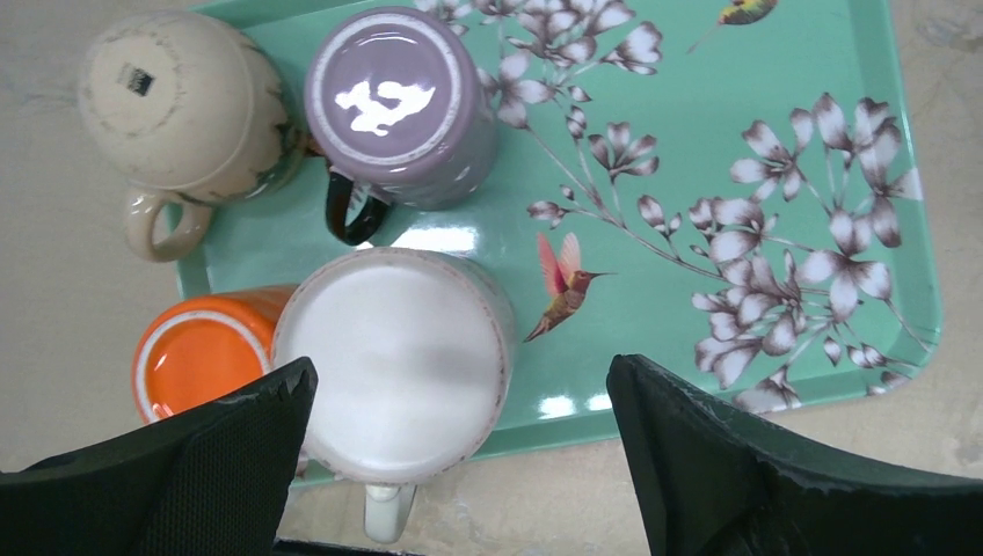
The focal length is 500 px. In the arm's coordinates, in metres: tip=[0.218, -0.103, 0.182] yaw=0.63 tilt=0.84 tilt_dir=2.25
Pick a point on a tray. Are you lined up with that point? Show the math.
Tray: pixel (769, 290)
Where the gripper would land if it went straight down: (486, 345)
Offset right in the image ≈ 0.164 m
Offset up in the image ≈ 0.024 m
Image right, in the arm's axes = (cos(yaw), sin(yaw)) = (cos(0.63), sin(0.63)) = (0.808, 0.589)
Image up, in the arm's axes = (-sin(yaw), cos(yaw)) = (-0.589, 0.808)
Move = offset right · image right + offset up · image up = 0.164 · (0.808, 0.589) + 0.024 · (-0.589, 0.808) = (0.118, 0.116) m
New position = tip + move = (0.218, -0.103) + (0.118, 0.116) = (0.336, 0.013) m
Distance to move = √(0.118² + 0.116²) = 0.165 m
Lined up (within 0.02 m)? 0.165 ≥ 0.02, so no
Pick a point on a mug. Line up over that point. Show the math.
Mug: pixel (398, 319)
Where the gripper would land if it went straight down: (486, 345)
Offset right in the image ≈ -0.036 m
Offset up in the image ≈ 0.010 m
Image right, in the arm's axes = (cos(yaw), sin(yaw)) = (cos(0.63), sin(0.63)) = (0.808, 0.589)
Image up, in the arm's axes = (-sin(yaw), cos(yaw)) = (-0.589, 0.808)
Move = offset right · image right + offset up · image up = -0.036 · (0.808, 0.589) + 0.010 · (-0.589, 0.808) = (-0.035, -0.013) m
New position = tip + move = (0.218, -0.103) + (-0.035, -0.013) = (0.183, -0.116) m
Distance to move = √((-0.035)² + (-0.013)²) = 0.037 m
Already lined up (within 0.02 m)? 0.037 ≥ 0.02, so no
